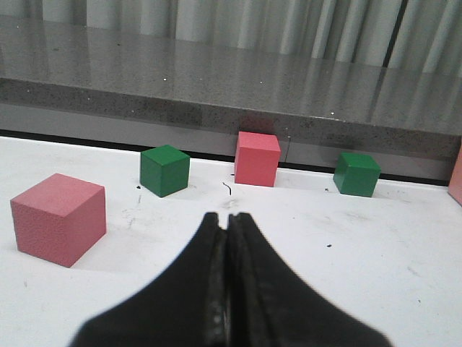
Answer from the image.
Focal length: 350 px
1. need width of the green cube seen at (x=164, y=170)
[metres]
0.065
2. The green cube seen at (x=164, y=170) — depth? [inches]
17.8
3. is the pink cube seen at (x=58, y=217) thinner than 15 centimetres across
Yep.
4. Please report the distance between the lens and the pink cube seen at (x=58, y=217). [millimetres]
315
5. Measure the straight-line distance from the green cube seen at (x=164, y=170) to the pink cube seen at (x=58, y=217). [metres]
0.157
